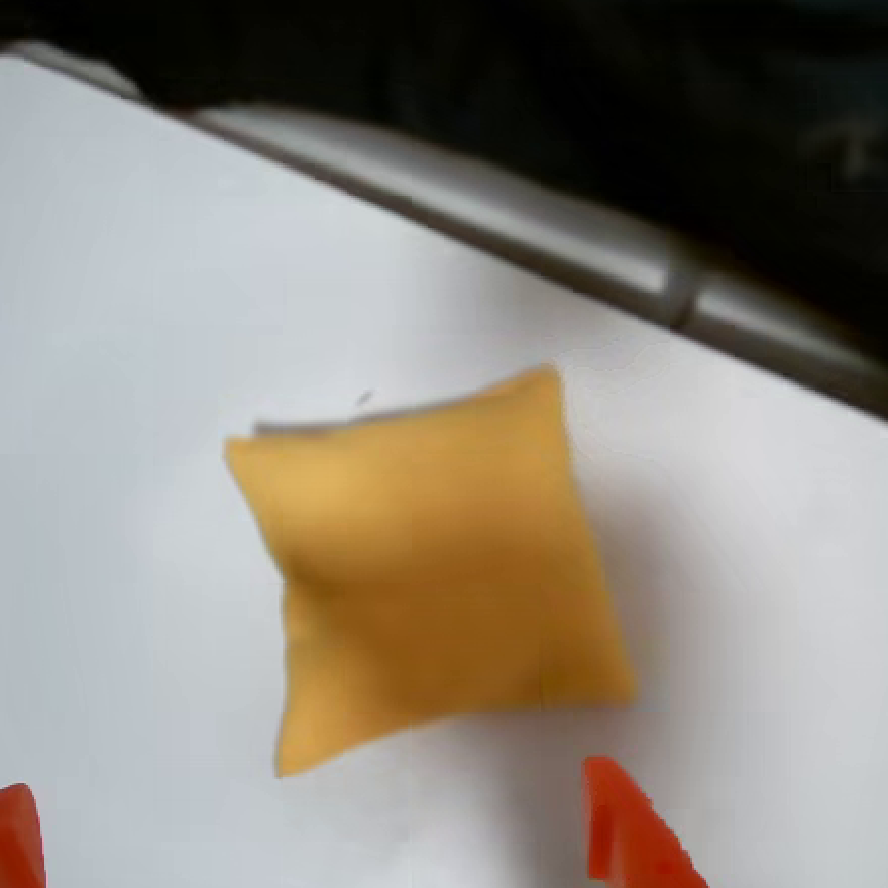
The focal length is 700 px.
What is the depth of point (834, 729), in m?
0.18
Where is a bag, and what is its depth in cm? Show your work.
Location: (430, 566)
Edges: (285, 599), (591, 533)
Apparent size = sqrt((591 - 285)**2 + (599 - 533)**2) = 313 px
True size ~ 8.1 cm
Distance = focal length * true size / apparent size = 700 * 8.1 / 313 = 18.1 cm
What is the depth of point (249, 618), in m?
0.18
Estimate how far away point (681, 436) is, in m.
0.20
